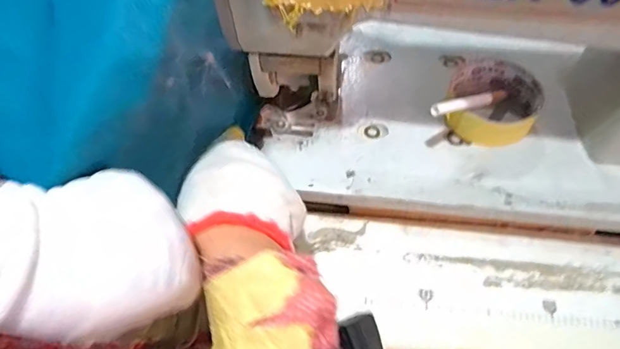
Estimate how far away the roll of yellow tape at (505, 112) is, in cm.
38.1
